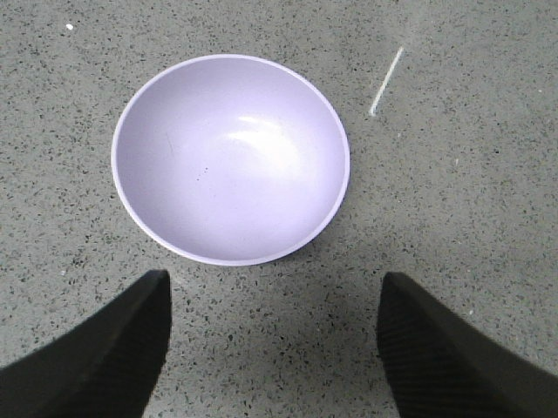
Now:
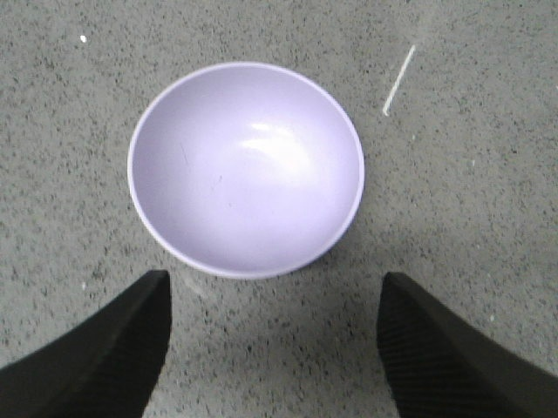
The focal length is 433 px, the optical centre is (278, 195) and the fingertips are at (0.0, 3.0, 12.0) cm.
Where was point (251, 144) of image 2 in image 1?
[238, 137]
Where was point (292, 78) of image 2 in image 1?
[281, 70]
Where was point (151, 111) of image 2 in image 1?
[136, 99]
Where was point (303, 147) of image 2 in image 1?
[290, 141]
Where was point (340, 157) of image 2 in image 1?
[326, 152]
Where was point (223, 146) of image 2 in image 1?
[210, 138]
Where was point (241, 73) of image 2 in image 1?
[230, 66]
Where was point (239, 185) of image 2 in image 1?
[224, 176]
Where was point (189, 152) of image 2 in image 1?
[175, 143]
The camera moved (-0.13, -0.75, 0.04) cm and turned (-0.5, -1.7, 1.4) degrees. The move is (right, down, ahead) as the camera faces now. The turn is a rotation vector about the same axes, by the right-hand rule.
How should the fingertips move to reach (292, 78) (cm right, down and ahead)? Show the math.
In image 1: (281, 70)
Lens distortion: small
With the camera's turn undone = (281, 70) rotated by (0.5, 1.7, -1.4) degrees = (291, 66)
Parallax in y = 66 - 78 = -12 px
Pixels from centre = 66 - 195 = -129 px
Depth = (focal length · move down - pixels from centre · move ahead) / parallax = (433 · (-0.75) - (-129) · 0.04) / (-12) = (-324.75 - (-5.16)) / (-12) = -319.59 / (-12) = 26.6 cm
Right of the camera = (x - centre x) · depth / focal length = (292 - 278) · 26.6 / 433 = 0.9 cm
Down from the camera = (y - centre y) · depth / focal length = (78 - 195) · 26.6 / 433 = -7.2 cm
From the fingertips = (right, down, depth) - fingertips = (0.9, -7.2, 26.6) - (0.0, 3.0, 12.0) = (0.9, -10.2, 14.6) cm
Is that point where the fingertips would close? no
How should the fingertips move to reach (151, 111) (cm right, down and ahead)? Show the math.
In image 1: (136, 99)
Lens distortion: small, but the point shifts too little to triangulate reliably
Depth by eye ≈ 25.3 cm
Right of the camera = (x - centre x) · depth / focal length = (151 - 278) · 25.3 / 433 = -7.4 cm
Down from the camera = (y - centre y) · depth / focal length = (111 - 195) · 25.3 / 433 = -4.9 cm
From the fingertips = (right, down, depth) - fingertips = (-7.4, -4.9, 25.3) - (0.0, 3.0, 12.0) = (-7.4, -7.9, 13.3) cm
Is that point where the fingertips would close? no
